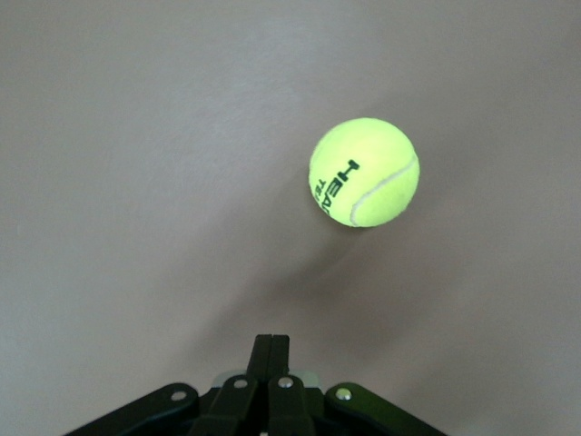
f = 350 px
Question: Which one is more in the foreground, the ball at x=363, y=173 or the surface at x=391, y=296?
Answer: The ball at x=363, y=173.

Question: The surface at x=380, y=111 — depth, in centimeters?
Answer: 23.9 centimeters.

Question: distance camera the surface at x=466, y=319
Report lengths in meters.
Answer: 0.265 meters.

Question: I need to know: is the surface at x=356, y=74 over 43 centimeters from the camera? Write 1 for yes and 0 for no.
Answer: 0

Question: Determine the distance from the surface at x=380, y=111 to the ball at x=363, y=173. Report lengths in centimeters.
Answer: 7.4 centimeters.

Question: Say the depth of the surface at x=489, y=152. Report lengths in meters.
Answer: 0.247 meters.

